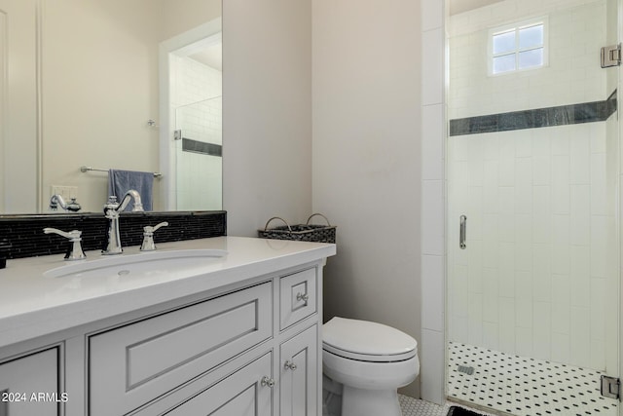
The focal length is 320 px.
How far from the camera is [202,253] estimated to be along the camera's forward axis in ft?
3.42

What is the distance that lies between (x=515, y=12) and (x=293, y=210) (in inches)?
76.4

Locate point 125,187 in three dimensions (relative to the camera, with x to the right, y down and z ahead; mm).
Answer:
(-626, -69, 1087)

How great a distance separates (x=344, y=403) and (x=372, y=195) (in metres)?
1.04

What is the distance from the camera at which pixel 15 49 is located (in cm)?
84

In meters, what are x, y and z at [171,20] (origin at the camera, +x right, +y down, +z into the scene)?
(-0.54, -0.72, 1.25)

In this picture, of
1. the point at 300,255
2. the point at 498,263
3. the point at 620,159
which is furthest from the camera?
the point at 498,263

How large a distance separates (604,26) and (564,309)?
5.37 feet

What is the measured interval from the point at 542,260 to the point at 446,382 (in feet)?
3.55

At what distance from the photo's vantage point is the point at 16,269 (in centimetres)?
70

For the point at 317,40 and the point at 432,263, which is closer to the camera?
the point at 432,263

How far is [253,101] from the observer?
162 centimetres

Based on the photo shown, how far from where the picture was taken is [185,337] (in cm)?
65

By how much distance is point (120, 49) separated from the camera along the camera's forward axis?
1.08 m

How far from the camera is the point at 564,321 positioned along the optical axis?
2.05 metres

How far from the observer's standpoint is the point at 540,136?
2086 millimetres

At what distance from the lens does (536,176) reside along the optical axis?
212 cm

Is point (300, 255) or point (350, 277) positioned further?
point (350, 277)

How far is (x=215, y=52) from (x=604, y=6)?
2.03m

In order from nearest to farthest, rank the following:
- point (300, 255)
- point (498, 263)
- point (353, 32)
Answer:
point (300, 255) < point (353, 32) < point (498, 263)

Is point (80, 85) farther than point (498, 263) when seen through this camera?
No

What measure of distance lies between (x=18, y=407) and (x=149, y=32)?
46.7 inches

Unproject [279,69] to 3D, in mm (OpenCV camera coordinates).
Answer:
(-175, -765, 1789)
